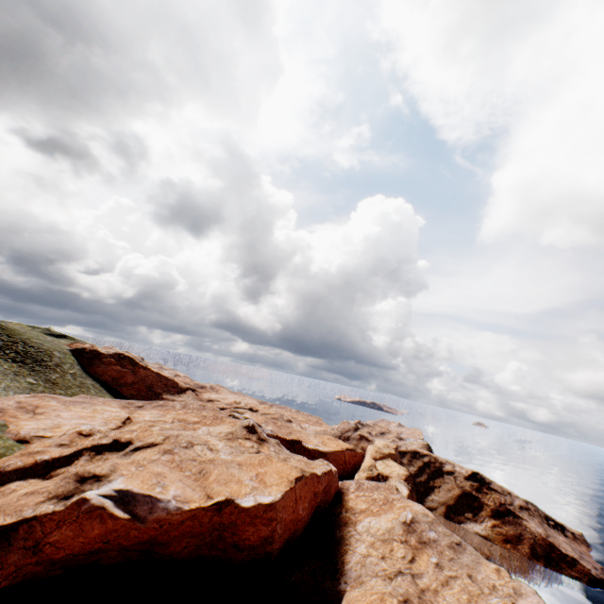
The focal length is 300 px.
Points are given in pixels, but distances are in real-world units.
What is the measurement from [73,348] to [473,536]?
83980 mm

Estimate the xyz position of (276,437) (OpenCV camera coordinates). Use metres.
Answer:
(-4.95, 25.81, 57.56)

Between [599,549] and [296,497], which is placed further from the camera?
[599,549]

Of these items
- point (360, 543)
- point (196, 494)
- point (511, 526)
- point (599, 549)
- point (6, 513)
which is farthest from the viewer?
point (599, 549)

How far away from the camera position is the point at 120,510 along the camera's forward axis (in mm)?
22391

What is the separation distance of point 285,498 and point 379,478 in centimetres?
3284

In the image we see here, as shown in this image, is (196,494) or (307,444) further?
(307,444)

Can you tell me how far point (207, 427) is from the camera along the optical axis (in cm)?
5103

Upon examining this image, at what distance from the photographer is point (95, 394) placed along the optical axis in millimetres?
53031

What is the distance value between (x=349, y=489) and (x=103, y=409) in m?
39.2

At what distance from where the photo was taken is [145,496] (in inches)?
943

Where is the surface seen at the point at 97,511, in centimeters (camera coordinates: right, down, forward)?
(-1420, 1453, 2098)

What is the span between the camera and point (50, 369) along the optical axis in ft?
165

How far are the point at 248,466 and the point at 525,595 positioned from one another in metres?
28.9

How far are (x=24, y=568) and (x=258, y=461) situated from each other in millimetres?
20783

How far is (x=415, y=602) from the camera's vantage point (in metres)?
27.3

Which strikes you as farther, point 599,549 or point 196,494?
point 599,549

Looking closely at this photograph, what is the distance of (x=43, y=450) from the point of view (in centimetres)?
2920

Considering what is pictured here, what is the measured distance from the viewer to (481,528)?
55938 millimetres

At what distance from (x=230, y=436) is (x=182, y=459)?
15541 mm

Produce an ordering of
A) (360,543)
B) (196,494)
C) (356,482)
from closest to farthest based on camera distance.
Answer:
(196,494) → (360,543) → (356,482)

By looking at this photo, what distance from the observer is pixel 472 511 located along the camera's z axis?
2301 inches

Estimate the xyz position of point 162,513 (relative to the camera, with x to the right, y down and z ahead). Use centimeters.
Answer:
(-1098, 1672, 2383)
